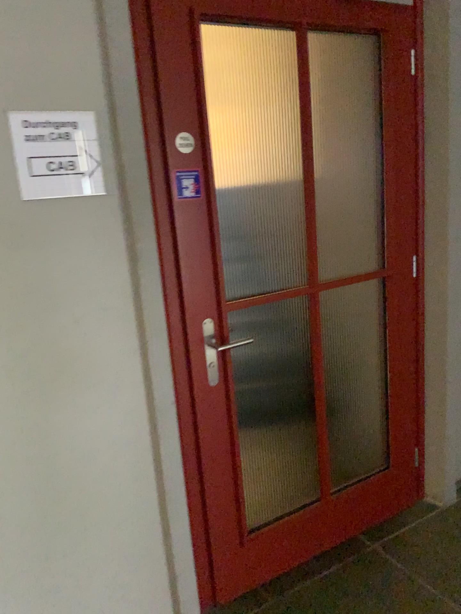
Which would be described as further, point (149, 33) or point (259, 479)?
point (259, 479)

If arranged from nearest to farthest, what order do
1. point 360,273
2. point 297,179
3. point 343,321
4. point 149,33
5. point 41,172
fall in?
point 41,172, point 149,33, point 297,179, point 360,273, point 343,321

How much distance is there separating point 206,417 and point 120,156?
0.89 meters

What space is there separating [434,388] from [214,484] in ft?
3.58

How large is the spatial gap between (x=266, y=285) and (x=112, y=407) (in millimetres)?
662

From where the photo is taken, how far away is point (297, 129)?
1.75 metres

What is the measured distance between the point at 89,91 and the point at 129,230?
0.37 metres

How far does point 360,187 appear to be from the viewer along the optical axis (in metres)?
2.28

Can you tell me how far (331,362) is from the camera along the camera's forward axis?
2.54m

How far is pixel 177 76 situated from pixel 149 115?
0.14 m

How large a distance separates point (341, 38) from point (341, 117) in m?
0.32

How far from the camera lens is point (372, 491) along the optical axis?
7.21ft

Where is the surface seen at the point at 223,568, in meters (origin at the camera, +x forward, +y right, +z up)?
(1.83, -0.02, -0.97)

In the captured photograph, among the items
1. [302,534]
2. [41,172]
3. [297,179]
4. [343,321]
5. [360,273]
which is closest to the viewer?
[41,172]

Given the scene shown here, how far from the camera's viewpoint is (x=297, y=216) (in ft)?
5.92

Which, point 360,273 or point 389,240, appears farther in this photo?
point 360,273

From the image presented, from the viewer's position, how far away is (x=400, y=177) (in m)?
2.00

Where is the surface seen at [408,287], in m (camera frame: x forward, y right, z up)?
(2.12, 0.75, 0.05)

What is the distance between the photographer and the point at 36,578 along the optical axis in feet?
4.74

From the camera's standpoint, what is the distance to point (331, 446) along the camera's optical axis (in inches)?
102

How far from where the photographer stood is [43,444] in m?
1.39

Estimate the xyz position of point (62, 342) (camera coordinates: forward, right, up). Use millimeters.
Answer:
(1383, -455, -116)

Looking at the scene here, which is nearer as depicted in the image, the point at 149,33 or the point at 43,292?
the point at 43,292
